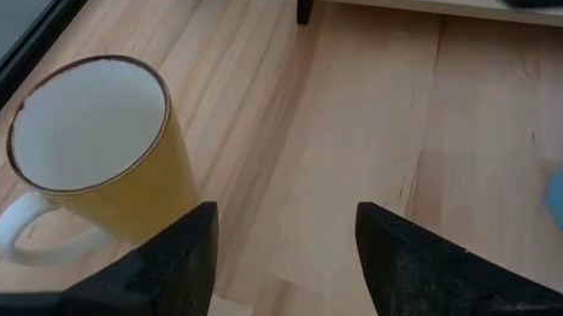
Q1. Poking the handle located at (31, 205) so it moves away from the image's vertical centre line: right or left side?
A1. right

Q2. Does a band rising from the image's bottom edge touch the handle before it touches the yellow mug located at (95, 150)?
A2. yes

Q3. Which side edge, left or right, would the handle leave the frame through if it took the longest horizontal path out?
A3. right

